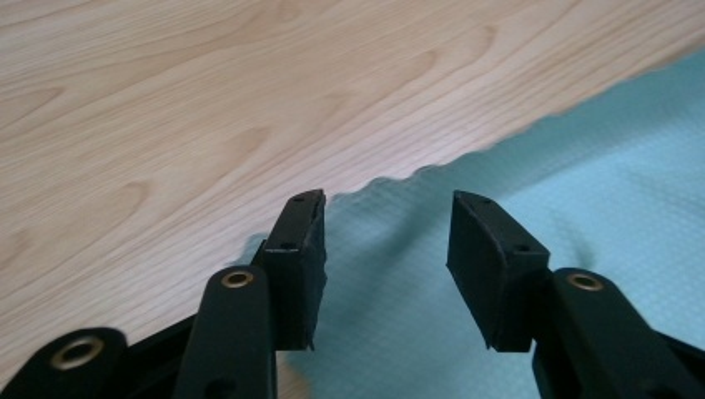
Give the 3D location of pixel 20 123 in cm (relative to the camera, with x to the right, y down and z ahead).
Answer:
(-13.6, -3.1, 14.7)

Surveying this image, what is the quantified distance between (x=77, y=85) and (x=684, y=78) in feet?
0.876

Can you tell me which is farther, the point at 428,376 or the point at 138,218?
the point at 138,218

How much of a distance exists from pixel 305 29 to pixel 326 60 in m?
0.022

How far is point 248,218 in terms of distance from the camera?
0.430ft

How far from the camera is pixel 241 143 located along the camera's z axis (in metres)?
0.144

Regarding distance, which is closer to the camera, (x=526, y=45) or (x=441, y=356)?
(x=441, y=356)

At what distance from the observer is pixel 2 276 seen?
121 millimetres

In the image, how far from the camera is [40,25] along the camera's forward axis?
16.9 centimetres

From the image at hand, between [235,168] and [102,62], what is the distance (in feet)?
0.282

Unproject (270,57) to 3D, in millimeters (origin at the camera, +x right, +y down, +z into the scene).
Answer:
(-37, -64, 163)

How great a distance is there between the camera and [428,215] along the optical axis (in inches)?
5.21

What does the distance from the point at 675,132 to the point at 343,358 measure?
6.34 inches

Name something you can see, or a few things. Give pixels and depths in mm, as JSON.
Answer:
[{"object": "cloth", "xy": [584, 150], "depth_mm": 144}]

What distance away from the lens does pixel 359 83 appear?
0.157 metres

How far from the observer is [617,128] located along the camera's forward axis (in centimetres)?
14.9

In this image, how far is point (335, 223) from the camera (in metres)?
0.131

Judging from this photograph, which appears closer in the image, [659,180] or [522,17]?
[659,180]
